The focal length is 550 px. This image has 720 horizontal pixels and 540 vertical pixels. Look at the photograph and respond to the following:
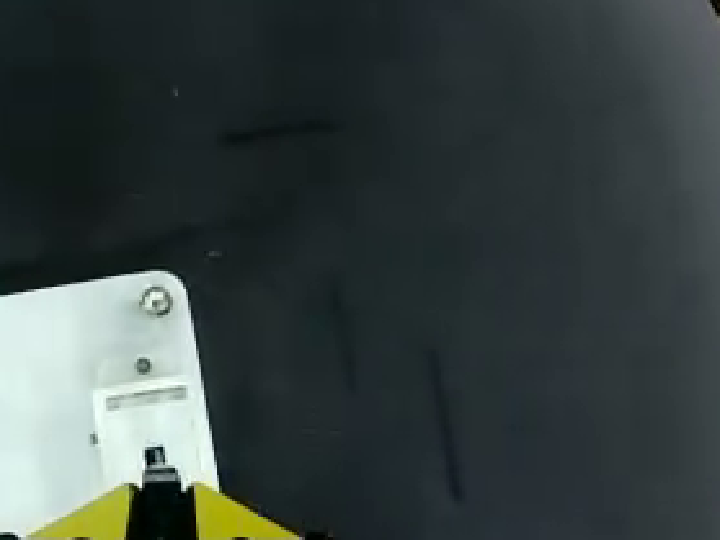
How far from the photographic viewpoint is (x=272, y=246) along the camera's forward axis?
0.589 ft

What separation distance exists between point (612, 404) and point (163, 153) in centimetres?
20.5

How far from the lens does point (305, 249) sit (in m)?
0.183

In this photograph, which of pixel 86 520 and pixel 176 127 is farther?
pixel 176 127

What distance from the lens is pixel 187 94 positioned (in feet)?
0.598

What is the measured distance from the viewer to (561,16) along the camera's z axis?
0.258 m

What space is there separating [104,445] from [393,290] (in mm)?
107

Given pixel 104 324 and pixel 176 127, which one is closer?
pixel 104 324

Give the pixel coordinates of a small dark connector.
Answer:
(161,463)

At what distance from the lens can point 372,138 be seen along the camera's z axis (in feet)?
0.659

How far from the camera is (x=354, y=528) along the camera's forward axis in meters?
0.168

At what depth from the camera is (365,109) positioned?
0.203 meters

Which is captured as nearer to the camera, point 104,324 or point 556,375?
point 104,324

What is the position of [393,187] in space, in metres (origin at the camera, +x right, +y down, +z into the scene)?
(0.013, -0.030, 0.199)

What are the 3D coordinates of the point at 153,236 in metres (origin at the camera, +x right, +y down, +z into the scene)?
(-0.066, -0.011, 0.167)

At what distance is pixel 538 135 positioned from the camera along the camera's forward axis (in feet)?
0.750

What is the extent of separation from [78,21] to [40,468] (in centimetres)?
16.6

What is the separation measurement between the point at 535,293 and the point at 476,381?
44 mm
